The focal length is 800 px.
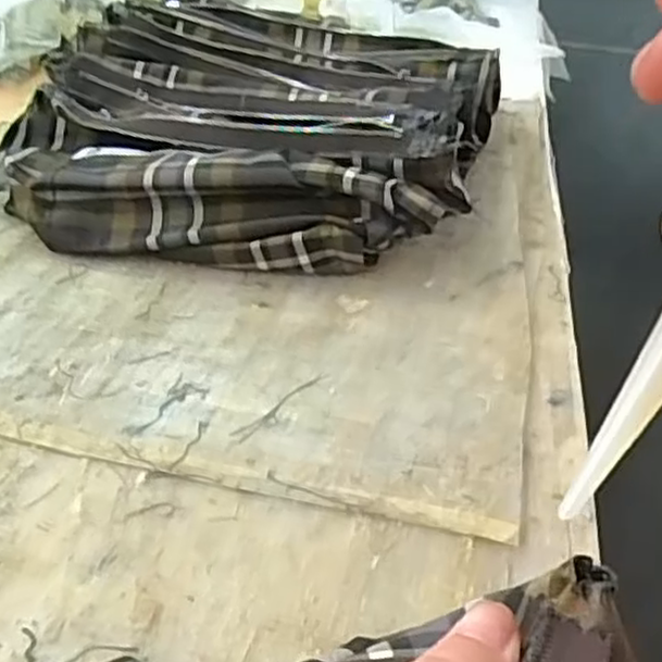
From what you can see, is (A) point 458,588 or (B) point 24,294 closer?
(A) point 458,588

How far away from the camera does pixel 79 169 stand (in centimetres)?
55.6

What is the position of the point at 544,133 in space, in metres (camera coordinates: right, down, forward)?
(0.206, -0.191, 0.772)

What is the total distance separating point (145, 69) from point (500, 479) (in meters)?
0.467

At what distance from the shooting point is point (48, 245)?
52.1 centimetres

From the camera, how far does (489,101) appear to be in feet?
2.253

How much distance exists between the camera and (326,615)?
30.7 cm

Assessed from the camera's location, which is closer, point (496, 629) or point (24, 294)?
point (496, 629)

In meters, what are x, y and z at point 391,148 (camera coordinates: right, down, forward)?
(0.040, -0.118, 0.520)

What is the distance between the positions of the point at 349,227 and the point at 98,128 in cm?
22.6

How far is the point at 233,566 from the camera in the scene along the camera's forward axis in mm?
327

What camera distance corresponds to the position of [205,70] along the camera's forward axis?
66.7cm

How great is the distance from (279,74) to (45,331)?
0.337 m

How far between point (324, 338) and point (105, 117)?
287 mm

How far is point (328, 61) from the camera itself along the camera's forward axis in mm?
694

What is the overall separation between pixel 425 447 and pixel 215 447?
10.1 centimetres

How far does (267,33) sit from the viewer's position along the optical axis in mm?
733

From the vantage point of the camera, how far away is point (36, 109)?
0.614 m

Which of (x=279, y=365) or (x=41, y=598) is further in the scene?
(x=279, y=365)

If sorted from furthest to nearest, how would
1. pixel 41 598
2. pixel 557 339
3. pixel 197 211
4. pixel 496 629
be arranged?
pixel 197 211 → pixel 557 339 → pixel 41 598 → pixel 496 629

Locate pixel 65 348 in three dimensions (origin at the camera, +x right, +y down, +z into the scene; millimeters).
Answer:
(-146, 10, 444)

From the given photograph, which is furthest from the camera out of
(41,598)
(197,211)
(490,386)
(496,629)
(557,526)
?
(197,211)

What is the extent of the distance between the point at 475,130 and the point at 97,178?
0.317m
